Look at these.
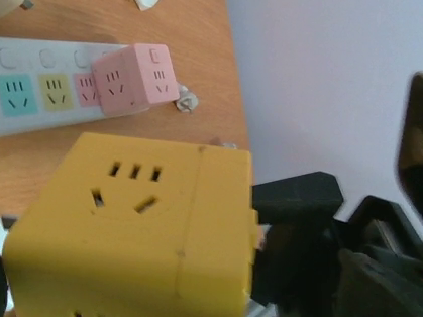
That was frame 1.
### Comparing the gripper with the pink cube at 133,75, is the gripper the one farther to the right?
Yes.

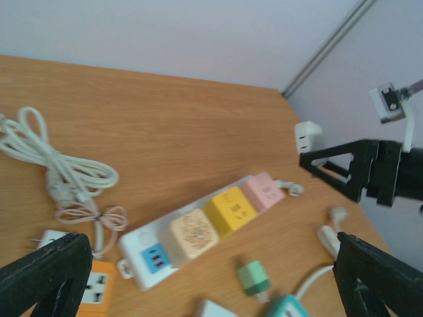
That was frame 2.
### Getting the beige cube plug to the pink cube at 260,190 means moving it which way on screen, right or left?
Right.

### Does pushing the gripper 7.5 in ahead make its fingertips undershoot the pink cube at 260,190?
Yes.

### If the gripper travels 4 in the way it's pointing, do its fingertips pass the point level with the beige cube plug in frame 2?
No.

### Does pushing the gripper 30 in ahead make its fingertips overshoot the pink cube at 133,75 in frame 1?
Yes.

